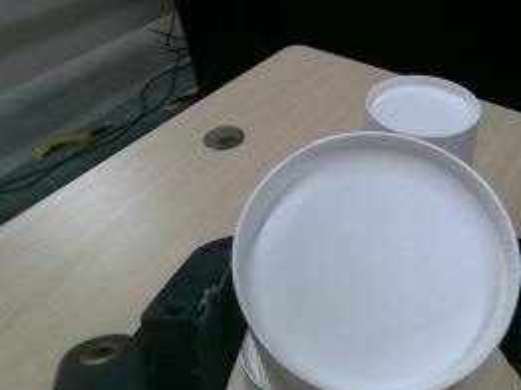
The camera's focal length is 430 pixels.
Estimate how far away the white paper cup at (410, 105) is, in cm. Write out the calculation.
True size ≈ 5.5 cm
Edges: (370, 91), (477, 129)
Apparent size = √((477 - 370)² + (129 - 91)²) = 114 px
Depth = focal length · true size / apparent size = 430 · 5.5 / 114 = 20.7 cm
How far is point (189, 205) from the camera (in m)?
0.44
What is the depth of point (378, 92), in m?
0.21
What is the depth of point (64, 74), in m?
1.53
